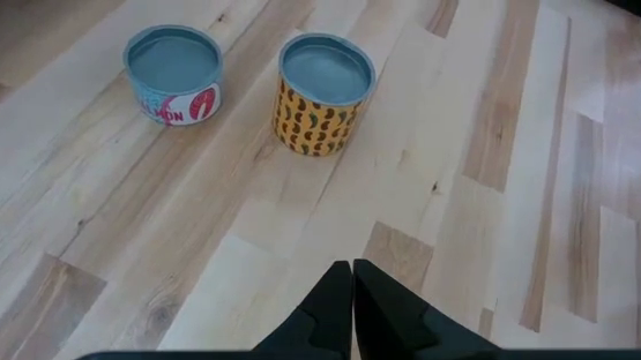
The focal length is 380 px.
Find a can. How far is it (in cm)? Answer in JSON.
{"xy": [172, 57], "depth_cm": 26.2}
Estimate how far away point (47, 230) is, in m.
0.226
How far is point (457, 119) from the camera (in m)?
0.334
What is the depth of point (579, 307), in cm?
27.5
